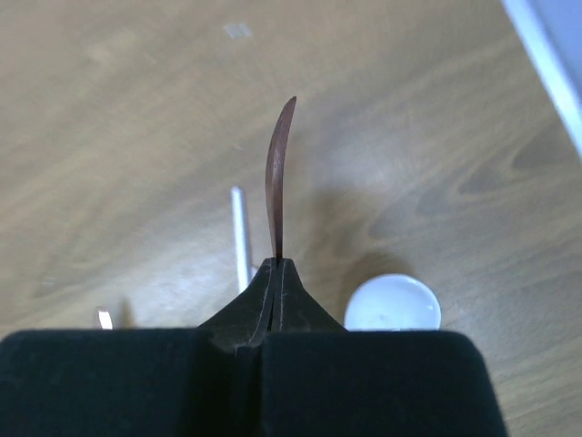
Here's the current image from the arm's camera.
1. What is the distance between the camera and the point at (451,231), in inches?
That's 7 in.
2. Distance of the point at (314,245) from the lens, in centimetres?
19 cm.
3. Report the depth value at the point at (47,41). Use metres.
Estimated at 0.21 m.
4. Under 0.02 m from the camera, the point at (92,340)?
no
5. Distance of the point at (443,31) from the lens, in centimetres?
Its depth is about 18 cm.
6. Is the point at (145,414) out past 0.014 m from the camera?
yes
